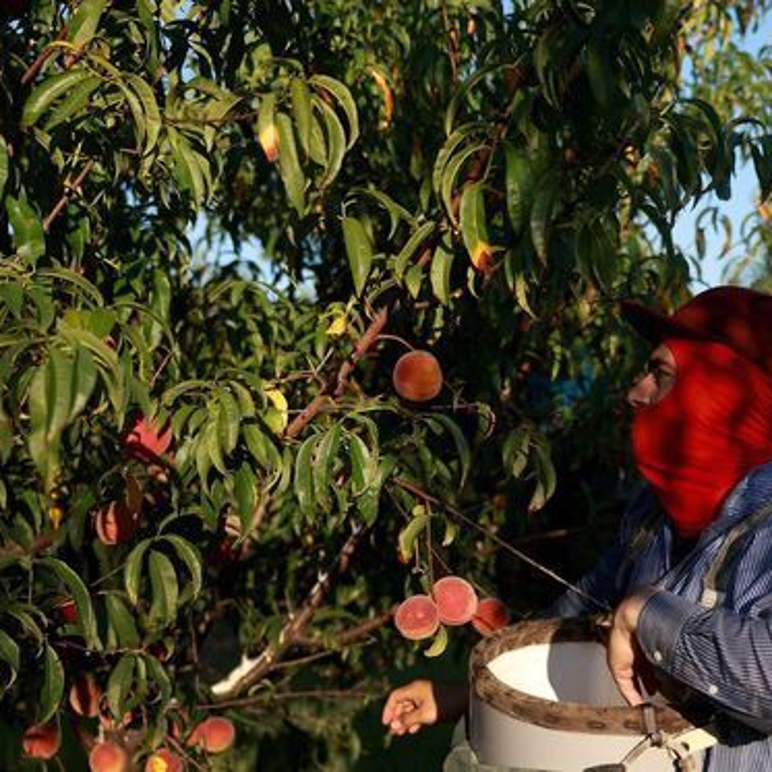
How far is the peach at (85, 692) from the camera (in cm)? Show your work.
Edges: (85, 673), (85, 717)
Physical size ≈ 9.0 cm
Apparent size = 717 − 673 = 44 px
Focal length ≈ 1340 px
Depth = focal length × physical size / apparent size = 1340 × 9.0 / 44 = 274.1 cm
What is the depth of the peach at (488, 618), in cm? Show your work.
Edges: (472, 625), (505, 606)
Physical size ≈ 7.4 cm
Apparent size = √((505 − 472)² + (625 − 606)²) = 38 px
Depth = focal length × physical size / apparent size = 1340 × 7.4 / 38 = 260.9 cm
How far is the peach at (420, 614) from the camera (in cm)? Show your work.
Edges: (393, 618), (440, 618)
Physical size ≈ 8.4 cm
Apparent size = 440 − 393 = 47 px
Depth = focal length × physical size / apparent size = 1340 × 8.4 / 47 = 239.5 cm
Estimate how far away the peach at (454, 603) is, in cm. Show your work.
Edges: (453, 575), (453, 625)
Physical size ≈ 9.1 cm
Apparent size = 625 − 575 = 50 px
Depth = focal length × physical size / apparent size = 1340 × 9.1 / 50 = 243.9 cm
